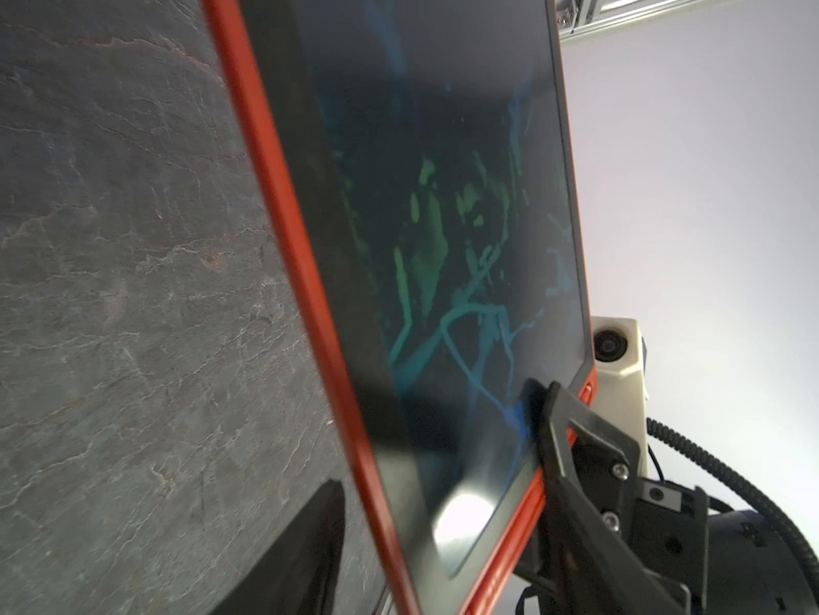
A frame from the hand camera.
(1) Find the gripper-frame vertical offset from the pointing axis to the red-framed tablet at (401, 109).
Solution: Around 8.9 centimeters up, I think.
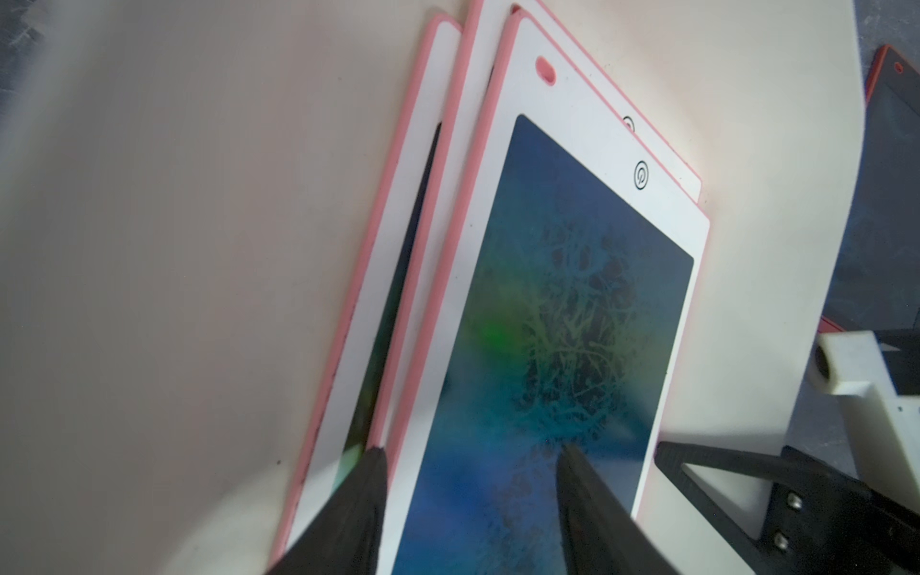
(2) Find the gripper-frame vertical offset from the pointing axis to the pink-framed tablet at (337, 436).
Solution: Around 0.7 centimeters up, I think.
